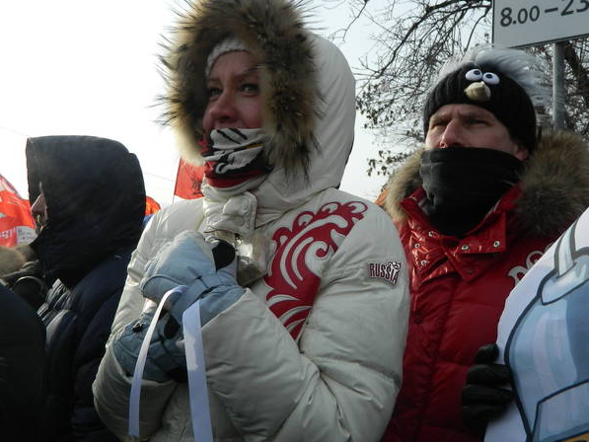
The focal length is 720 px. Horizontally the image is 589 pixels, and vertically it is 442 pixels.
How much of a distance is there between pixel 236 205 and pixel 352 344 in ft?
1.54

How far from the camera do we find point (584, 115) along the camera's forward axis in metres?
7.05

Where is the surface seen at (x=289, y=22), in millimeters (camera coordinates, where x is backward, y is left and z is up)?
(-1910, 13, 532)

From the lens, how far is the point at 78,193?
2871 millimetres

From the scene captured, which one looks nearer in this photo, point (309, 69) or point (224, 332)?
point (224, 332)

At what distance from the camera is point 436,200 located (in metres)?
2.25

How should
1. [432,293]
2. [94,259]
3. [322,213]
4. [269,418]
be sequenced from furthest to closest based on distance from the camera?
[94,259] → [432,293] → [322,213] → [269,418]

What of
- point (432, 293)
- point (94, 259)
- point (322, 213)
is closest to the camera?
point (322, 213)

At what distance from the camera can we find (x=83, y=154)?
115 inches

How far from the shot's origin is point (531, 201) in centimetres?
204

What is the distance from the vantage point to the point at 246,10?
193 centimetres

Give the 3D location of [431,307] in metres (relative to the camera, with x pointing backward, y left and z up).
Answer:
(-2.08, -0.40, -0.25)

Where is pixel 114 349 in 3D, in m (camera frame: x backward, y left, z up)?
(-1.67, 0.41, -0.29)

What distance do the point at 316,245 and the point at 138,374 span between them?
49 cm

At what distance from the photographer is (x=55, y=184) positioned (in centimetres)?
289

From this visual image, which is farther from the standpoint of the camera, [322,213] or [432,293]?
[432,293]

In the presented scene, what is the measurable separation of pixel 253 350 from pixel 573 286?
0.66 meters

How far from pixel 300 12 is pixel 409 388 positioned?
3.57ft

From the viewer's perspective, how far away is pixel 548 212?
2.00 metres

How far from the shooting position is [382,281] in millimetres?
1667

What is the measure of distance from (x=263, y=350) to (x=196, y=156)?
2.80ft

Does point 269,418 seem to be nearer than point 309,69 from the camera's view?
Yes

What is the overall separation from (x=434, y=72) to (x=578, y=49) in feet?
4.82
